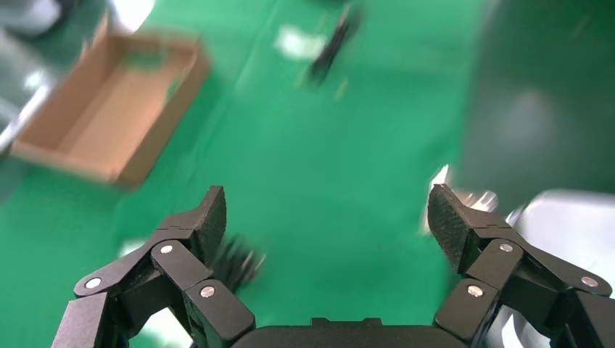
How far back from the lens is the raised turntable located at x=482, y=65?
Not in frame.
How far does the camera sit from the surface at x=431, y=289?
34.5 cm.
please estimate depth for the box located at x=109, y=123
46.8 cm.
